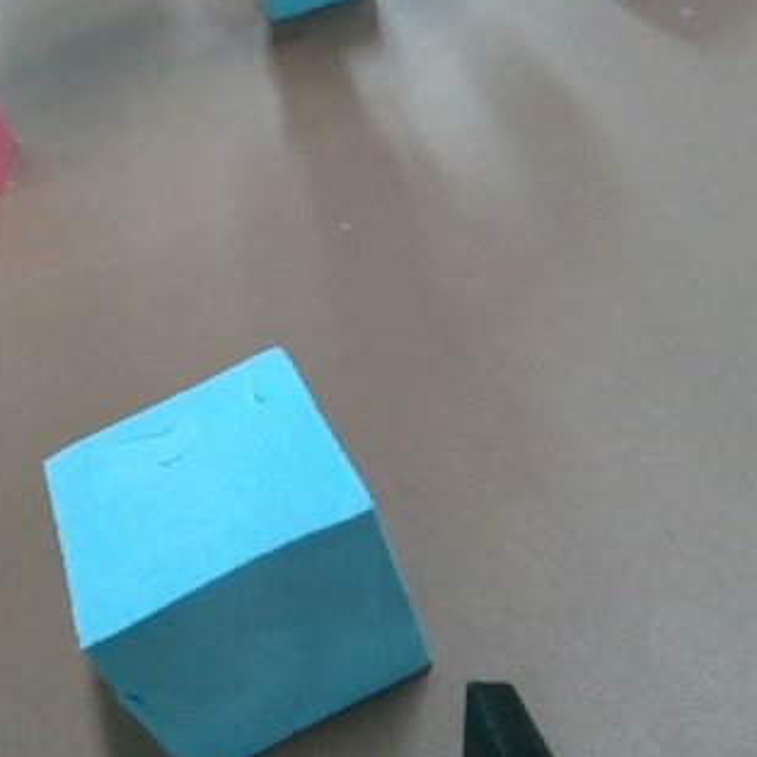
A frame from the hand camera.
Tapping the sky-blue block at pixel column 240, row 603 on its right edge sends it which way, away from the centre or toward the centre of the image?
=> away from the centre
Is the strip of image to the left of the sky-blue block at pixel column 240, row 603 narrower than the strip to its right?
=> yes
